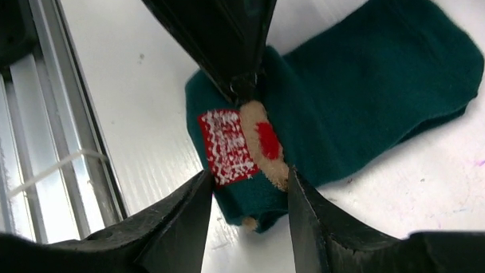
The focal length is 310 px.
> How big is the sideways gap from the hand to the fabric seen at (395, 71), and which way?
right by 8.0 centimeters
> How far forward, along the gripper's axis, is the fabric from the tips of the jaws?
5.9 centimeters
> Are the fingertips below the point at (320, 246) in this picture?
no
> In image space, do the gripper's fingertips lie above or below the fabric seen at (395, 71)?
below
